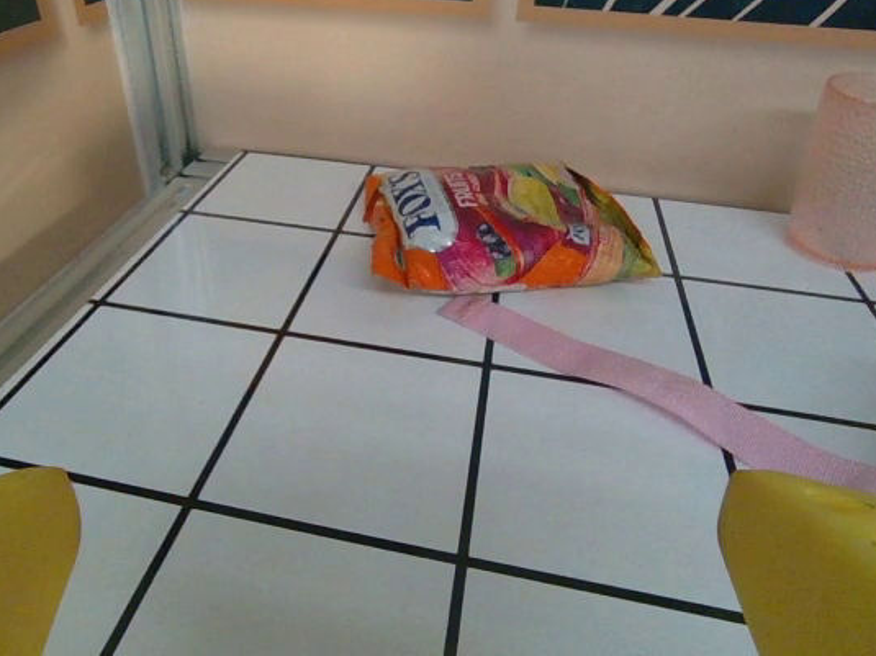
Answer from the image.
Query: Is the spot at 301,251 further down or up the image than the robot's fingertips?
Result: up
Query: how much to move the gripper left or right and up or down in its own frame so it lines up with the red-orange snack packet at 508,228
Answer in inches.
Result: 2.4 in right; 2.4 in down
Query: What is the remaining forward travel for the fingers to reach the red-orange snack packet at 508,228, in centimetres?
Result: ~24.5 cm
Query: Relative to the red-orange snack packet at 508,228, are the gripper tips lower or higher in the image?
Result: lower
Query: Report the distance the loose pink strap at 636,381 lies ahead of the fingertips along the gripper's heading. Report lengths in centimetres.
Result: ~17.0 cm
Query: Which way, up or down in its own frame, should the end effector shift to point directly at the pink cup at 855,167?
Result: down
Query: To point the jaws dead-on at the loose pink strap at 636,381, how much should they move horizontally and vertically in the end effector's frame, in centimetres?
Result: 11.0 cm right; 10.4 cm down
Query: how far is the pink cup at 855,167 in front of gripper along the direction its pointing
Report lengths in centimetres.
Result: ~26.3 cm
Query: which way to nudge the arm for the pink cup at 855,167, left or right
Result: right
